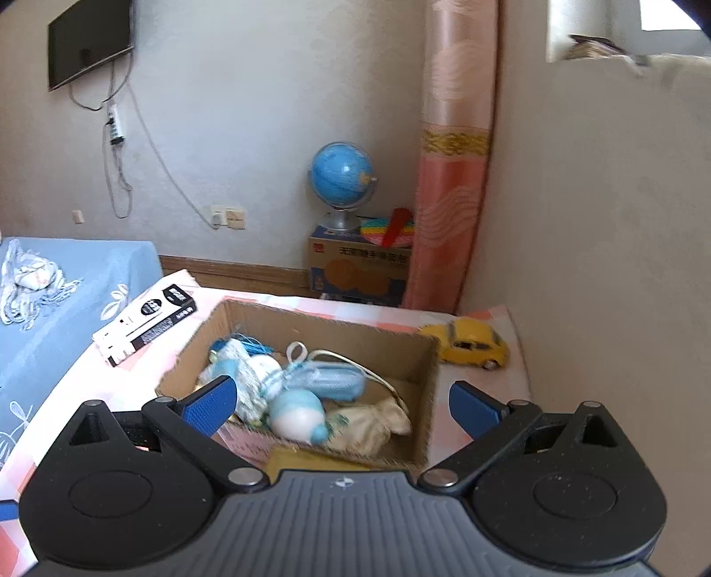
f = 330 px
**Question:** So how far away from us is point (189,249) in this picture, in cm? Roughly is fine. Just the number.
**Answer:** 145

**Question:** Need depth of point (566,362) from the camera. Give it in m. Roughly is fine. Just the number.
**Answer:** 0.26

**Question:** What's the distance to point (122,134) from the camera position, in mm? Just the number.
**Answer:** 1106

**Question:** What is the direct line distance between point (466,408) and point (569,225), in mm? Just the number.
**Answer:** 283

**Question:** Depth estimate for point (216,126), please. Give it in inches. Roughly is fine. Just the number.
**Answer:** 42

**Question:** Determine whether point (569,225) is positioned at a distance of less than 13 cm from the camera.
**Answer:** No.

